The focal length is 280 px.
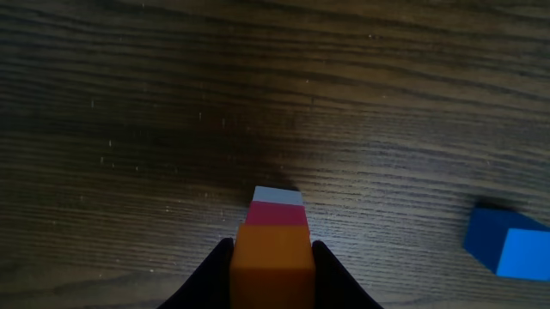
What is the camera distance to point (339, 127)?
0.151m

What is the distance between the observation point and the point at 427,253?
0.164m

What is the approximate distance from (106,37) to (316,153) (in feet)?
0.419

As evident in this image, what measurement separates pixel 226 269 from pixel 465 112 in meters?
0.147

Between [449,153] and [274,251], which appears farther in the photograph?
[449,153]

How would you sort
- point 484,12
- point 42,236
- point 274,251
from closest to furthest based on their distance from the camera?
point 274,251, point 484,12, point 42,236

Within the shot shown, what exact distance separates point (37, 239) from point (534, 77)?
11.61 inches

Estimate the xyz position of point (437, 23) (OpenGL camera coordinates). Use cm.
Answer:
(8.6, 6.7, -14.1)

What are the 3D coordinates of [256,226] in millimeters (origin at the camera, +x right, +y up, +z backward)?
(-4, -26, -100)

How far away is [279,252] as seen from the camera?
8.6cm

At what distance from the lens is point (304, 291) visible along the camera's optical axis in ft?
0.258

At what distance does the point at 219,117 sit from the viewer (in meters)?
0.152

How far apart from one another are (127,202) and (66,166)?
0.040 metres

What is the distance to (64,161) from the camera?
6.24 inches

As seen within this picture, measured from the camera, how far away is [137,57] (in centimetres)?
14.7

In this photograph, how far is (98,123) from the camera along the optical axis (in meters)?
0.154

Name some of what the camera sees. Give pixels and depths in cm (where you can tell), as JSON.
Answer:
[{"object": "red cube", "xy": [278, 214], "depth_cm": 11.8}, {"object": "blue cube", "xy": [508, 245], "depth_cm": 13.4}, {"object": "grey-white cube", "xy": [278, 196]}, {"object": "orange cube", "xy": [271, 257], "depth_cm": 8.3}]

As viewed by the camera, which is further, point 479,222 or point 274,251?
point 479,222
